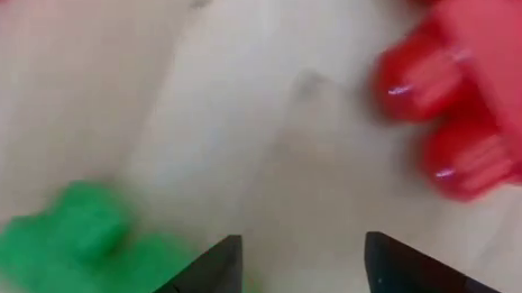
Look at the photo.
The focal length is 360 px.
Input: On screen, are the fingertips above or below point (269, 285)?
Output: above
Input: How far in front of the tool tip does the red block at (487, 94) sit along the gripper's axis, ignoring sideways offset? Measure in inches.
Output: 0.5
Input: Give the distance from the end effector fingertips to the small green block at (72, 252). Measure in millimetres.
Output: 73
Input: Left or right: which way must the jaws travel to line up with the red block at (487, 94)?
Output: right
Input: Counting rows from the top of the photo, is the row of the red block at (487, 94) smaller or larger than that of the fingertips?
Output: smaller
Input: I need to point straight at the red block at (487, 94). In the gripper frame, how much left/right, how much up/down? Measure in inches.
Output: right: 2.1, then up: 1.7
